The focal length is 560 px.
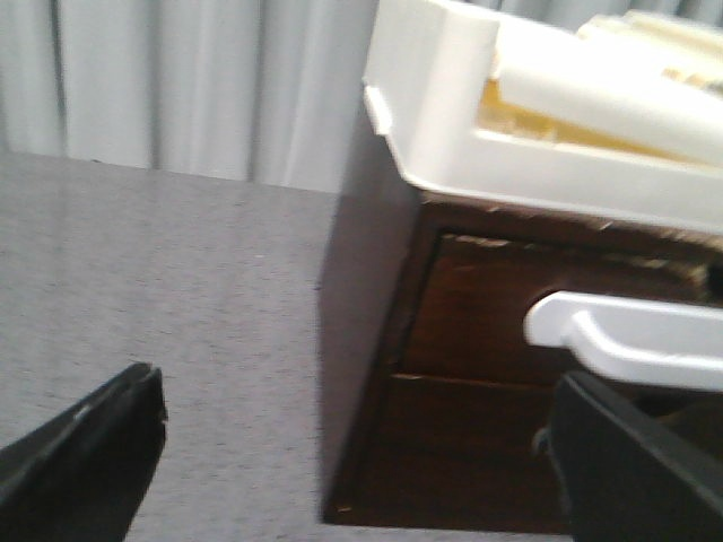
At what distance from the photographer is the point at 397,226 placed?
0.904 ft

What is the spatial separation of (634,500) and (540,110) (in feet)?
0.61

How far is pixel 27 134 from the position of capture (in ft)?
2.25

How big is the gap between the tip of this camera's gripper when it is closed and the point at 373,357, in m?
0.16

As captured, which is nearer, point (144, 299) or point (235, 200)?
point (144, 299)

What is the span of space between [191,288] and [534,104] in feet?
1.22

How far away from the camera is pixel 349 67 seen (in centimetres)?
67.5

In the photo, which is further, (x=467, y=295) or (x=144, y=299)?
(x=144, y=299)

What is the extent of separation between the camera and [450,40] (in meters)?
0.23

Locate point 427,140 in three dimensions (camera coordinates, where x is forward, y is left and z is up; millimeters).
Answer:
(245, -29, 48)

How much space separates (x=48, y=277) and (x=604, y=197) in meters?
0.45

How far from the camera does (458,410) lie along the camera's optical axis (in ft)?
0.98

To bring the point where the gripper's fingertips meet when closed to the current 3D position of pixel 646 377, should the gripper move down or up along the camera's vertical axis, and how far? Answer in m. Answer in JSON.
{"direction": "down", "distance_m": 0.026}

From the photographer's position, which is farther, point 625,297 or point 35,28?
point 35,28

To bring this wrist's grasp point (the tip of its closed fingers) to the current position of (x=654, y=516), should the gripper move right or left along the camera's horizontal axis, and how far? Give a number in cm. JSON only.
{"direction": "right", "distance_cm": 4.2}

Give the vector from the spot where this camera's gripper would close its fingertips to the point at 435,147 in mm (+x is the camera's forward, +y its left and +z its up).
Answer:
(127, -32, 77)

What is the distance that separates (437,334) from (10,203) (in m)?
0.51

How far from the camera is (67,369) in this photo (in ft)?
1.31

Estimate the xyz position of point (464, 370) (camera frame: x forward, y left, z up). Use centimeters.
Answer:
(29.0, -5.3, -6.4)

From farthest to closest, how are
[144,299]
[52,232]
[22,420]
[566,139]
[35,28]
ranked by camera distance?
1. [35,28]
2. [52,232]
3. [144,299]
4. [22,420]
5. [566,139]

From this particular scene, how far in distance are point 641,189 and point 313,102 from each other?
49.9 cm

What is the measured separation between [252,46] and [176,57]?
0.09 meters

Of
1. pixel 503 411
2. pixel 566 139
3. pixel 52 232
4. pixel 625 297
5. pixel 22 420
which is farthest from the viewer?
pixel 52 232

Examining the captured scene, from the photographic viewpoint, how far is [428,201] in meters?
0.24

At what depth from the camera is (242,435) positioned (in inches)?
14.88

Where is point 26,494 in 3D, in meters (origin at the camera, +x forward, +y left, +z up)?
(0.068, 0.041, -0.030)

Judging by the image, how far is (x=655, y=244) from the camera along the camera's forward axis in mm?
266
